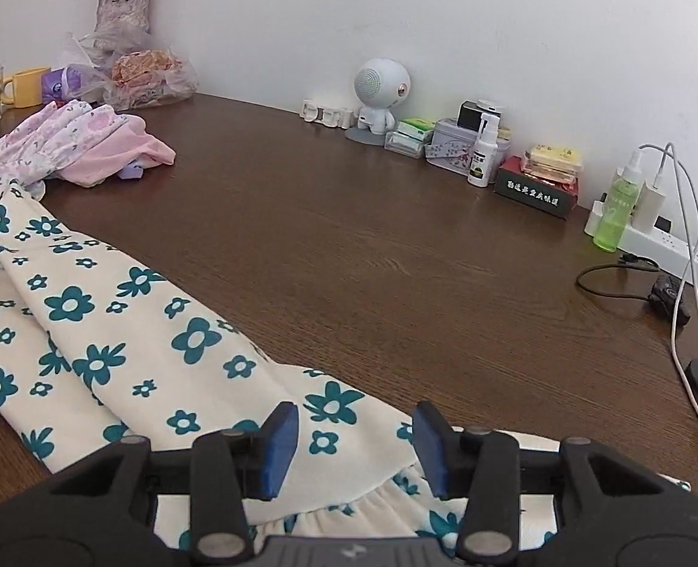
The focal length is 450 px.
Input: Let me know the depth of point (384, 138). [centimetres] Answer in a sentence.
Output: Point (384, 138) sits 66.6 cm from the camera.
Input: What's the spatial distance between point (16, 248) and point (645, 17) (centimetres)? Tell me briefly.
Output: Straight-line distance, point (16, 248) to point (645, 17): 74.0 cm.
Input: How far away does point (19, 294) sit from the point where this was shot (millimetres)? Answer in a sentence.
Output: The camera is separated from point (19, 294) by 234 mm.
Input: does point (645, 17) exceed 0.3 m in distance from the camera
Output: Yes.
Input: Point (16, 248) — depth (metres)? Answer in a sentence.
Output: Looking through the camera, point (16, 248) is about 0.269 m away.
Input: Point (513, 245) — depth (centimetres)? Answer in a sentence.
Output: The range from the camera to point (513, 245) is 44.4 cm.
